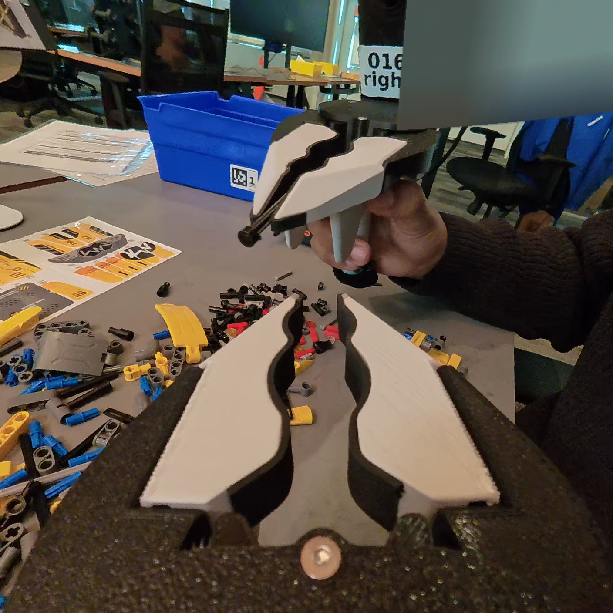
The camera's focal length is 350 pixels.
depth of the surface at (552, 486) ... 6.1 cm.
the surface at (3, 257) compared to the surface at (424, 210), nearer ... The surface at (424, 210).
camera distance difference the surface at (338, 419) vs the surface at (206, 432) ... 14.9 cm.
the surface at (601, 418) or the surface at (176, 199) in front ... The surface at (601, 418).
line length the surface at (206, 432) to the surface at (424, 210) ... 22.3 cm.
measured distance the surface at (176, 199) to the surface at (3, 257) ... 22.0 cm.
